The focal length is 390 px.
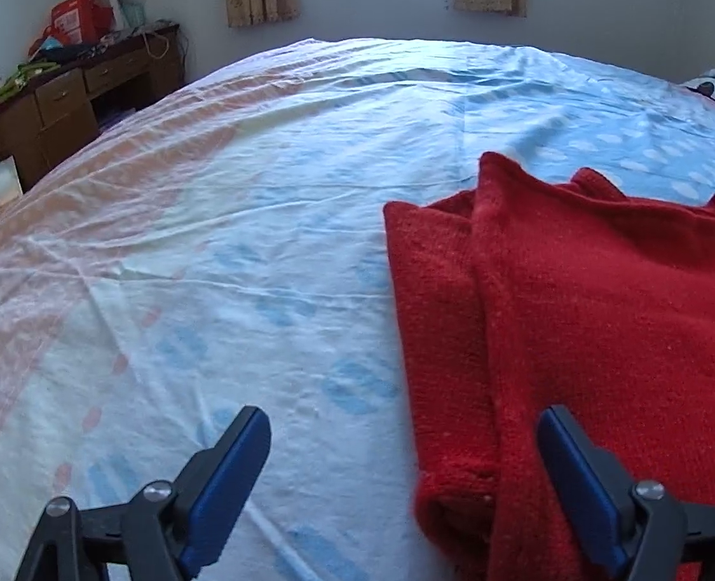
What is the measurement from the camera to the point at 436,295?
0.496 ft

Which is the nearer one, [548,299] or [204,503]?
[204,503]

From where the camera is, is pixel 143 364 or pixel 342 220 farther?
pixel 342 220

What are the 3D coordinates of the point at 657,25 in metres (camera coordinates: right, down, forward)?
(1.560, -1.492, 1.266)

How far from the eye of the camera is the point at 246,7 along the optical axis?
161.5 centimetres

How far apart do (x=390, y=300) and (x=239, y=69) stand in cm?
86.4

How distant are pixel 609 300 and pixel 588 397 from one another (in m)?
0.057

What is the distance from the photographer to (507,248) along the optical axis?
16.8 cm

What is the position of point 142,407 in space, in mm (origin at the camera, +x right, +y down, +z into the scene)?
(-96, 50, 148)

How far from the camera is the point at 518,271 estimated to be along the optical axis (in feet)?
0.509

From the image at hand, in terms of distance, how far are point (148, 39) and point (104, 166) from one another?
6.282ft

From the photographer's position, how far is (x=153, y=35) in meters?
1.576

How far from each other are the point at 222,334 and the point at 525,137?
314 millimetres

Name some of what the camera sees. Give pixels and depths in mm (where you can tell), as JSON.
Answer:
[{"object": "red knitted sweater", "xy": [654, 318], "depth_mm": 135}, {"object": "bed sheet", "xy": [220, 253], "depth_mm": 227}, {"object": "wooden desk", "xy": [69, 107]}]

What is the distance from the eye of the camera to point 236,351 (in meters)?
0.169

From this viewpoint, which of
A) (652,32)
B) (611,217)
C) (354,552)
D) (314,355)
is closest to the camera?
(354,552)

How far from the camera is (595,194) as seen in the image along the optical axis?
0.747 feet

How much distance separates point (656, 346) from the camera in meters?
0.122
